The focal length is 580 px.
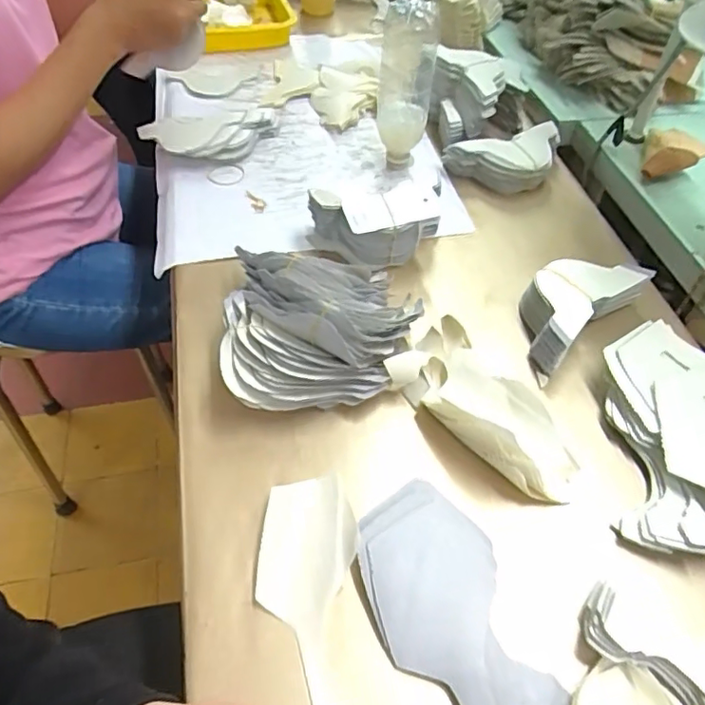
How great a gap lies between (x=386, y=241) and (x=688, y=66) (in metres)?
0.520

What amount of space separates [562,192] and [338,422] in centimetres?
43.4

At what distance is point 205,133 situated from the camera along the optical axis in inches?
28.74

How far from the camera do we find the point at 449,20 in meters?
0.871

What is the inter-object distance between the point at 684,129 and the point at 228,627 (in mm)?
808

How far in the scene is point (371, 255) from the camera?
2.072ft

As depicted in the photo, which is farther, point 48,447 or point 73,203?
point 48,447

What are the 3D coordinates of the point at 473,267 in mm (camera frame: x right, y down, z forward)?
(138, -97, 661)

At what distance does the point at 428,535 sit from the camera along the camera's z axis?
43.2cm

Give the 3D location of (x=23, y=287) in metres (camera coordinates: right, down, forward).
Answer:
(-0.430, -0.085, 0.760)

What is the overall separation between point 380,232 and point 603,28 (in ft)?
1.466

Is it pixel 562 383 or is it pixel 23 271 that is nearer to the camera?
pixel 562 383

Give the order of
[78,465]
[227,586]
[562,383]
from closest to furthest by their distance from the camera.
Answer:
[227,586] < [562,383] < [78,465]

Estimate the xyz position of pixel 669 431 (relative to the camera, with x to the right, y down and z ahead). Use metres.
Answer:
(0.266, 0.067, 0.489)

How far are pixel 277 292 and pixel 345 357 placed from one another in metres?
0.088

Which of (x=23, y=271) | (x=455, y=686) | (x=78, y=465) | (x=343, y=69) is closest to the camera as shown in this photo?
(x=455, y=686)

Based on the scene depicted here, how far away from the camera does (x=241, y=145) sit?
2.491ft

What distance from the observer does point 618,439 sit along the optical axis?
524 millimetres

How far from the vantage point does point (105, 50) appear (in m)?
0.671

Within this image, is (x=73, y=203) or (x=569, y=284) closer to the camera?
(x=569, y=284)

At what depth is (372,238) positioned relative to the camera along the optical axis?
2.005 ft

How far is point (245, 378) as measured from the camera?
1.682 feet

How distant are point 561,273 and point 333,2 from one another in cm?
71.8
